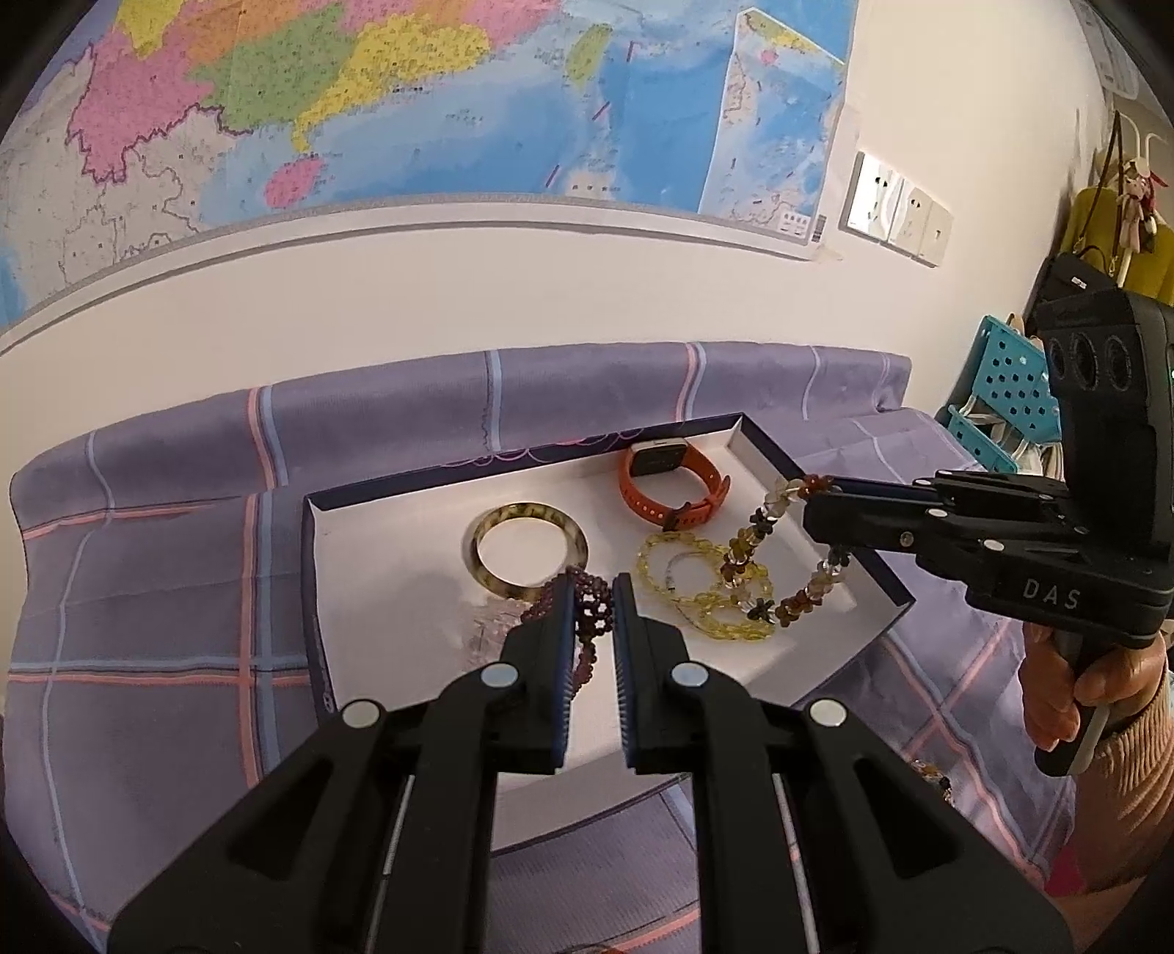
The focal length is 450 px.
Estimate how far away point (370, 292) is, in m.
0.25
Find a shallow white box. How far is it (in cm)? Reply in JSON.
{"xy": [389, 591], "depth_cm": 20.4}
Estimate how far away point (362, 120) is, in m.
0.17
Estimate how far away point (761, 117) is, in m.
0.25
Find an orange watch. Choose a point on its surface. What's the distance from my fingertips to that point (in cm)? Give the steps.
Where the fingertips would meet: pixel (588, 591), depth ~ 13.1 cm
Orange watch: pixel (646, 459), depth ~ 29.0 cm
Ahead = object depth - fingertip depth = 29.0 - 13.1 = 15.9 cm
Right of the fingertips ~ 3.7 cm
Down from the fingertips ~ -4.5 cm
Total distance = sqrt(ahead**2 + right**2 + down**2) = sqrt(15.9**2 + 3.7**2 + (-4.5)**2) = 16.9 cm
